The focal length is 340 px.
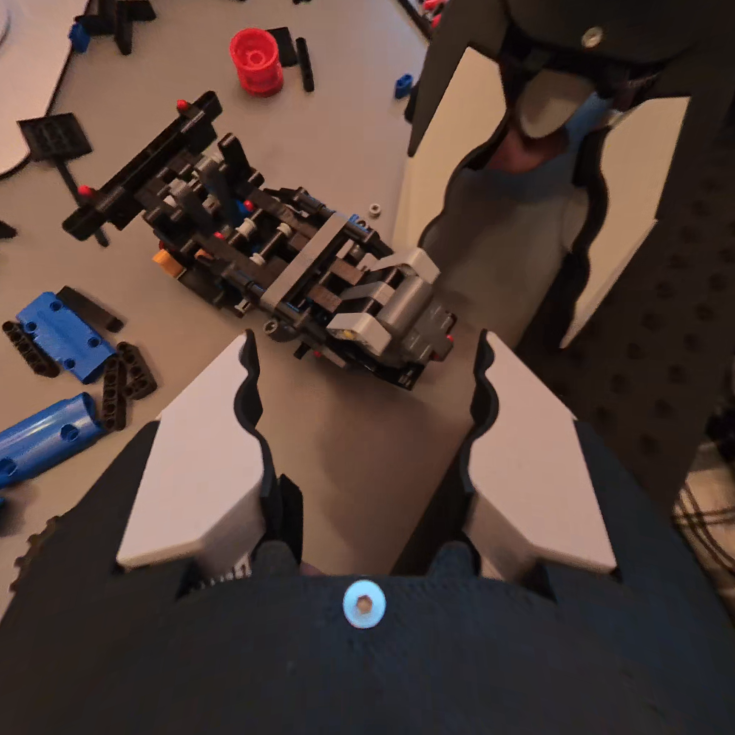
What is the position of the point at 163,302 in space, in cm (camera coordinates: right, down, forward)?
(-12.2, -3.8, 20.4)

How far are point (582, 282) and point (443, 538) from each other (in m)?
0.136

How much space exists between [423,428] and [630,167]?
146 mm

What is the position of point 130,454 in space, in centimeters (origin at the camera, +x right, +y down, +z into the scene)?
(-5.4, 2.0, 7.8)

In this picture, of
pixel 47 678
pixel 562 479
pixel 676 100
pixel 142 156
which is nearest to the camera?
pixel 47 678

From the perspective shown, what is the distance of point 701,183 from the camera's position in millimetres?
213

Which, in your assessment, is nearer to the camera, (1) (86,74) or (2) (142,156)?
(2) (142,156)

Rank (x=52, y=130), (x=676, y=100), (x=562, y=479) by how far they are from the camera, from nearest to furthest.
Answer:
(x=562, y=479), (x=676, y=100), (x=52, y=130)

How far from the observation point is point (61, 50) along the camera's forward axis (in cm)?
23.7

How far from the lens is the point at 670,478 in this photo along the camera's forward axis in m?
0.168

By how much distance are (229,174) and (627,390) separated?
231 mm

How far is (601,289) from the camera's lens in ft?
0.503

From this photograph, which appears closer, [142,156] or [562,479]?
[562,479]

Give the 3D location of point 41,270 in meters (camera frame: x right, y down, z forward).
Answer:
(-0.195, -0.058, 0.205)

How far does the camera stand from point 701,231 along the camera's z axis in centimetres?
20.4

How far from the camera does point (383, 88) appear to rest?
247 mm

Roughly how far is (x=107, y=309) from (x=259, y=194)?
0.117 m

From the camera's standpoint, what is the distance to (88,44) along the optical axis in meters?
0.243

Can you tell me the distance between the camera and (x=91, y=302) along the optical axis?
19.4 centimetres

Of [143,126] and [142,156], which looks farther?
[143,126]

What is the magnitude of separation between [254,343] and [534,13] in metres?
0.151

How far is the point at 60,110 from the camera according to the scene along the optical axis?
230 mm

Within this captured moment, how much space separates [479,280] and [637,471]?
13.1cm
